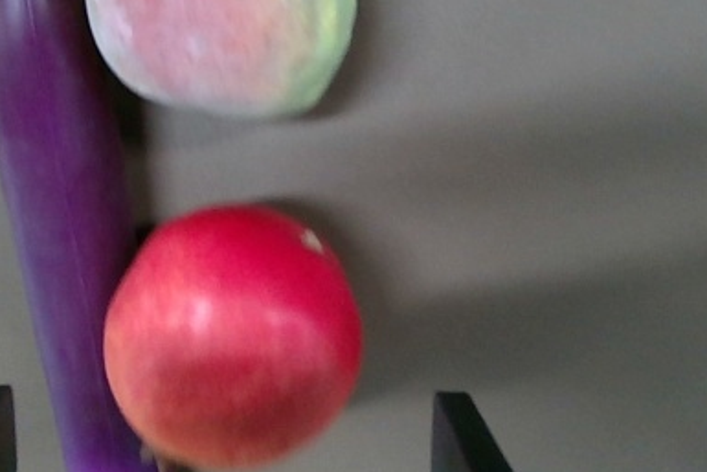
<question>Estimate how much forward motion is left before the fingertips come level with the red fruit at (x=232, y=337).</question>
<answer>1.8 cm.</answer>
